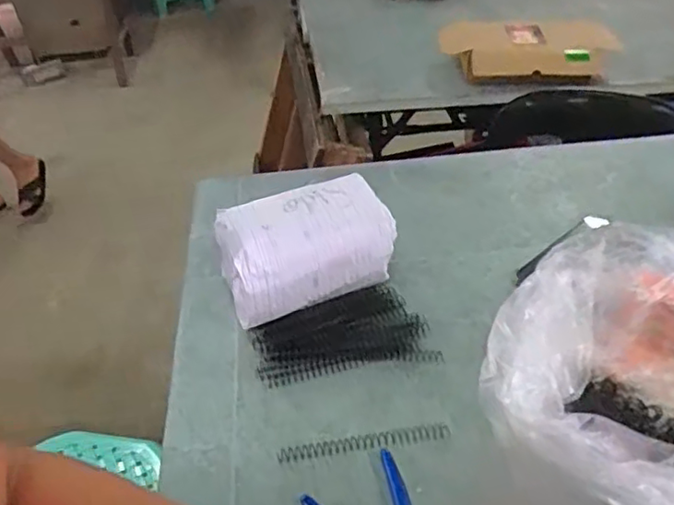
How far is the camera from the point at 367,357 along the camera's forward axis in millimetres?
632

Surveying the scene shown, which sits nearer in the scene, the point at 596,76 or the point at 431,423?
the point at 431,423

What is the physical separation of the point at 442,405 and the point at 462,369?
49mm

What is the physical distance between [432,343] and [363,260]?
0.365 feet

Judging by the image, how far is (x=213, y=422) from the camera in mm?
575

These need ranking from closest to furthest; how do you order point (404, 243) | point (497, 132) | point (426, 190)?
point (404, 243) < point (426, 190) < point (497, 132)

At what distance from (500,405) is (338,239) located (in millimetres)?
246

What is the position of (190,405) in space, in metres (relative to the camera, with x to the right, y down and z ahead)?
(-0.142, 0.149, 0.589)

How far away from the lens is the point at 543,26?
1.53 meters

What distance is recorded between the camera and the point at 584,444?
1.480ft

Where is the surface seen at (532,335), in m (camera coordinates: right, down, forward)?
(0.164, 0.070, 0.527)

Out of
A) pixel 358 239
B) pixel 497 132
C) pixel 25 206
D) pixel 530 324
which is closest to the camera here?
pixel 530 324

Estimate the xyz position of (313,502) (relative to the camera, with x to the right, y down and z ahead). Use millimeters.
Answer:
(-19, 204, 500)

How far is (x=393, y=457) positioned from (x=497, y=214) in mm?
423

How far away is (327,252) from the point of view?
0.64 meters

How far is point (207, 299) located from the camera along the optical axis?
2.289 ft

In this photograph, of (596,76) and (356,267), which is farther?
(596,76)

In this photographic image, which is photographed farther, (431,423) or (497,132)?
(497,132)

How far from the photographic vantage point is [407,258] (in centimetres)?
78.6

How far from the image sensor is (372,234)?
0.65m

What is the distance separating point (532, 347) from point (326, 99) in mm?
1026

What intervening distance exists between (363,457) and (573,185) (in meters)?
0.53

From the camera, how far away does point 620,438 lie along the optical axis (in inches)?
18.81
